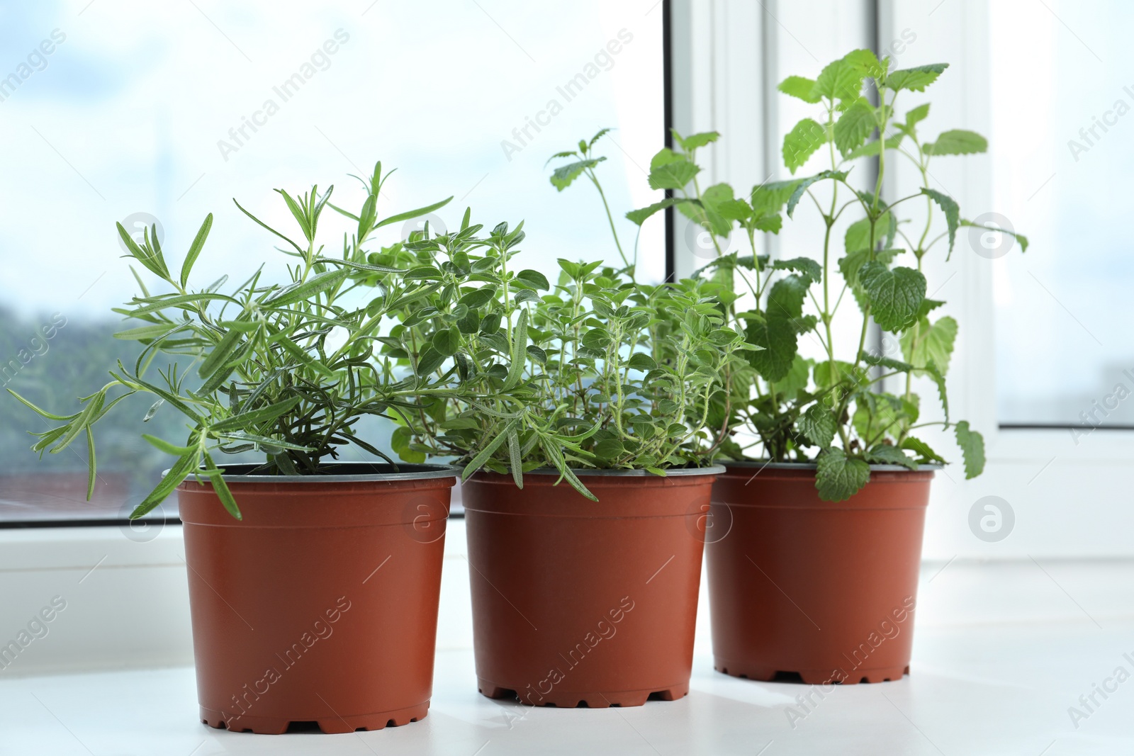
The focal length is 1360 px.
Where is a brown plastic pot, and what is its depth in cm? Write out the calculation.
Location: (317, 595)
Edge pixels: (230, 729), (402, 466)
Apparent span = sqrt((402 - 230)**2 + (729 - 466)**2) = 314 px
True span ~ 13.6 cm
Distance from the camera = focal length * true span / apparent span = 1360 * 13.6 / 314 = 58.9 cm
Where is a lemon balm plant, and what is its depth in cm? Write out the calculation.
Location: (836, 395)
Edge pixels: (813, 680), (850, 54)
Apparent span = sqrt((850 - 813)**2 + (680 - 54)**2) = 627 px
True span ~ 33.7 cm
Distance from the camera = focal length * true span / apparent span = 1360 * 33.7 / 627 = 73.1 cm
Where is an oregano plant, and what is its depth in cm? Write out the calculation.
Location: (553, 360)
Edge pixels: (397, 326), (714, 395)
Apparent span = sqrt((714 - 397)**2 + (395 - 326)**2) = 324 px
True span ~ 15.3 cm
Distance from the camera = focal length * true span / apparent span = 1360 * 15.3 / 324 = 64.2 cm
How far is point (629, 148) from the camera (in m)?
0.899
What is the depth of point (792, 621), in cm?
70.6
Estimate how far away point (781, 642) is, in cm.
70.9
